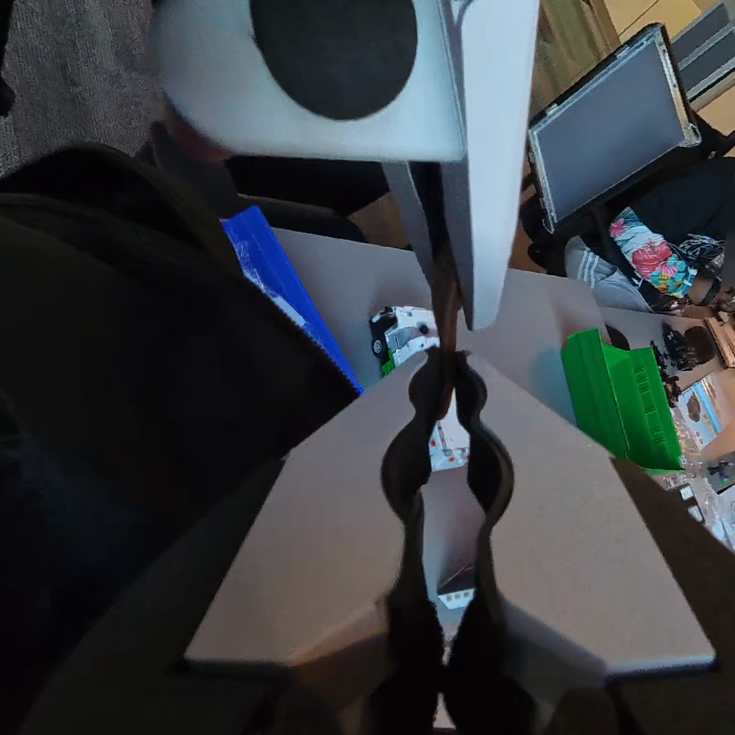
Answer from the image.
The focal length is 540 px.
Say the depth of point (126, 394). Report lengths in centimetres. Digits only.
13.9
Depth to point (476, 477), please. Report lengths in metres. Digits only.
0.106
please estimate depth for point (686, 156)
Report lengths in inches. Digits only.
61.4
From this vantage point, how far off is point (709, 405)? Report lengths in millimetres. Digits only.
1577
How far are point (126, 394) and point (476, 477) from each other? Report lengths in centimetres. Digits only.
8.5
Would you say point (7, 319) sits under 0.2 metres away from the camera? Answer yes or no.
Yes.
